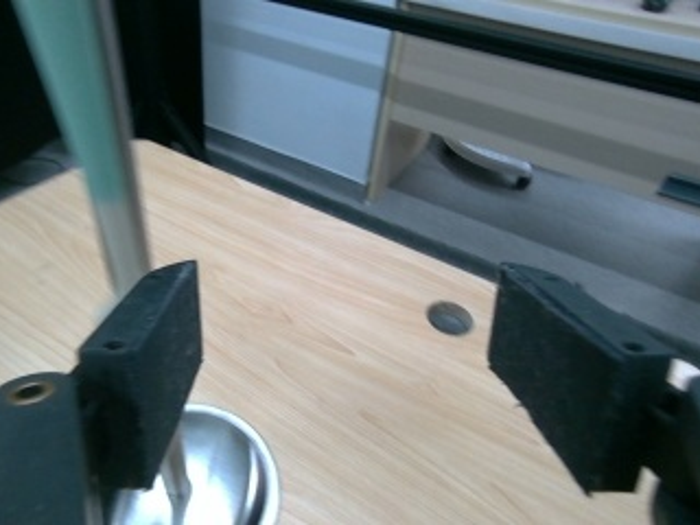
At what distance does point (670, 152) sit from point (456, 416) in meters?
1.21

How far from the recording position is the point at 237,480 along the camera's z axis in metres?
0.35

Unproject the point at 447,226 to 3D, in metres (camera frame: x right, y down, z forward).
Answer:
(0.337, -0.127, 1.715)

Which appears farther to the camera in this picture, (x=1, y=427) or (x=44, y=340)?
(x=44, y=340)

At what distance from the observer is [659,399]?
71 millimetres

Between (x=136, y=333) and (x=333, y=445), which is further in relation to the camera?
(x=333, y=445)

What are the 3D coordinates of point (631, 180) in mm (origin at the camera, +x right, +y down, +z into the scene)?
(763, -225, 1372)

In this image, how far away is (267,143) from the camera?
184.1 cm

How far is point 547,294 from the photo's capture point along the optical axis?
8.7cm

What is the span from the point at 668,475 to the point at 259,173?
183.8 centimetres

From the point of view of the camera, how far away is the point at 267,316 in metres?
0.48

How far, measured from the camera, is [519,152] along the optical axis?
1.47 m

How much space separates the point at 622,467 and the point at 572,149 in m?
1.49

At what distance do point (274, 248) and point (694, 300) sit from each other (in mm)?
1550

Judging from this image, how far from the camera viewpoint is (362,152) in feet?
5.51

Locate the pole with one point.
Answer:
[106, 187]

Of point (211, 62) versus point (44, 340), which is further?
point (211, 62)

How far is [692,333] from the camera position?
146.6 centimetres
